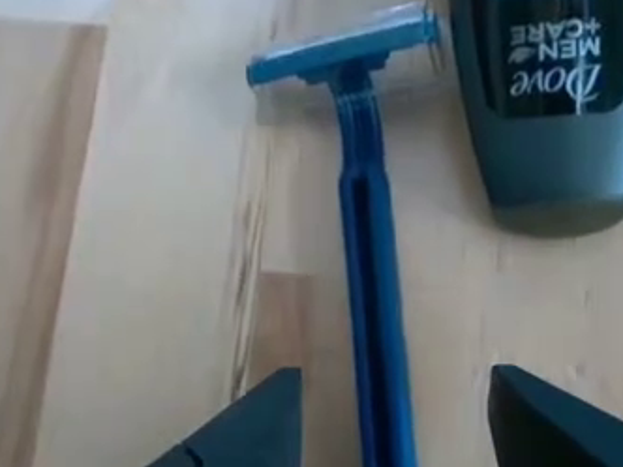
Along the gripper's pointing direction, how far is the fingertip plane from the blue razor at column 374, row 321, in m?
About 0.017 meters.

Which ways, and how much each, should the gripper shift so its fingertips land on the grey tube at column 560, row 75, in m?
0.027 meters right, 0.052 meters up, 0.019 meters forward.

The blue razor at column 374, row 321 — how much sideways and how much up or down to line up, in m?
0.005 meters left, 0.005 meters up.

